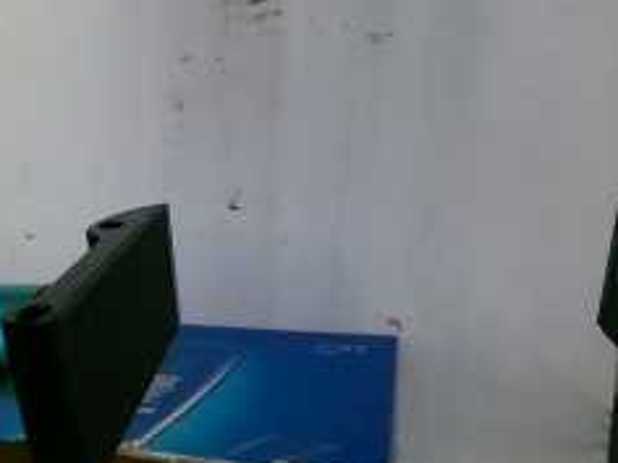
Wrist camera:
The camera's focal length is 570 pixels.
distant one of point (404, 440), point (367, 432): point (404, 440)
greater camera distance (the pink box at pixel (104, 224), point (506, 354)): not in the image
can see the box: yes
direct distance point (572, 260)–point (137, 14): 328 millimetres
